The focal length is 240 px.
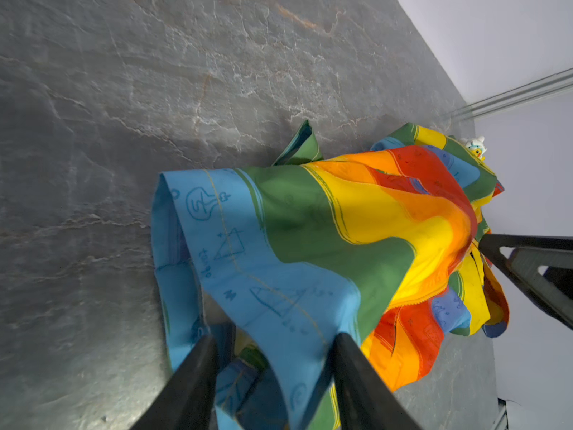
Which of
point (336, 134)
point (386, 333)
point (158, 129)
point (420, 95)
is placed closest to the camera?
point (158, 129)

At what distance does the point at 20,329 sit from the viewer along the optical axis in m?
0.10

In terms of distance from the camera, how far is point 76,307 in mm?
108

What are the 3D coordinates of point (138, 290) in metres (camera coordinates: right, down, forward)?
(-0.080, 0.038, 0.126)

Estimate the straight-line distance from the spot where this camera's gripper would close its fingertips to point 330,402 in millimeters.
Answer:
34

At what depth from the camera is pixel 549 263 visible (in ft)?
0.59

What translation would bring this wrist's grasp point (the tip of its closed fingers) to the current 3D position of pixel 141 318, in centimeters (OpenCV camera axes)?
(-7.1, 0.2, 3.1)

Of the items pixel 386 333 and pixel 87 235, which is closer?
pixel 87 235

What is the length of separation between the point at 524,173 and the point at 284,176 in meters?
0.78

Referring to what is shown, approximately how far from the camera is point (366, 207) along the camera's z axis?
0.577 feet

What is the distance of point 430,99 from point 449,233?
15.34 inches

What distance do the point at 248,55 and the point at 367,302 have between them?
18.6 centimetres

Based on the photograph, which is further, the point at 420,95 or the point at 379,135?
the point at 420,95

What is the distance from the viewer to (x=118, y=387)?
0.12 m

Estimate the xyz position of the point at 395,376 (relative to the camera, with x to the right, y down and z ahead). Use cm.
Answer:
(9.8, 13.7, 22.8)

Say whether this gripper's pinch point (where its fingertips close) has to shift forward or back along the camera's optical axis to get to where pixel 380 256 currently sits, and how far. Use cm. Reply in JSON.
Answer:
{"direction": "forward", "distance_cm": 4.2}

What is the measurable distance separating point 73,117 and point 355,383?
0.527 ft

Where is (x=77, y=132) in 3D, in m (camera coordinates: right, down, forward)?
(-0.104, -0.039, 0.113)

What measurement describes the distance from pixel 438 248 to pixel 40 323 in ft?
0.74

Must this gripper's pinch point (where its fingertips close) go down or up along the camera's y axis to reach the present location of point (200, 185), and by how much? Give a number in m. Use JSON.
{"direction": "up", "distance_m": 0.063}

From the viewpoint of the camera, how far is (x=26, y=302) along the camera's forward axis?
9.7 centimetres

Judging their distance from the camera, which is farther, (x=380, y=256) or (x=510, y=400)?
(x=510, y=400)

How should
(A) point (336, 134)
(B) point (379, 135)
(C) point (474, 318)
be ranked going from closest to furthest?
(A) point (336, 134) → (B) point (379, 135) → (C) point (474, 318)

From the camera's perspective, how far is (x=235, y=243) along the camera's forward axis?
5.04 inches

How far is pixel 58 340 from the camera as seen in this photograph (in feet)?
0.34

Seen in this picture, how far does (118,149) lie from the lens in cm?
12.4

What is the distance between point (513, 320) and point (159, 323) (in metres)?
0.81
